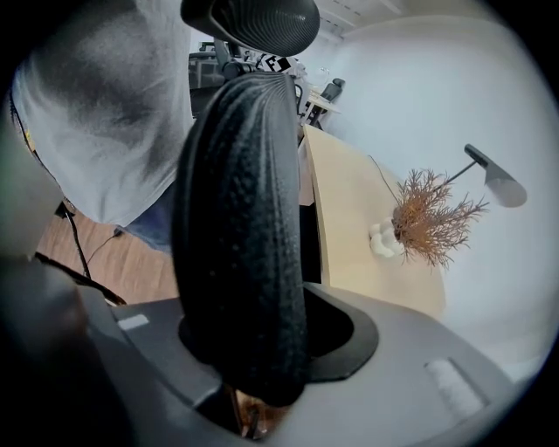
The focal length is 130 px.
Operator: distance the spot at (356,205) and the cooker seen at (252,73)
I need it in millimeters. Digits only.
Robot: No cooker in view
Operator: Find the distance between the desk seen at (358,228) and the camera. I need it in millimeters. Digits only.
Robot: 346
